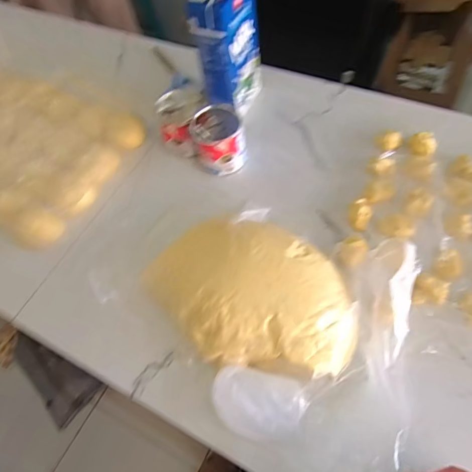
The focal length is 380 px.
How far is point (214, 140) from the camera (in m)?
0.544
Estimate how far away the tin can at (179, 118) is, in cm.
60.9
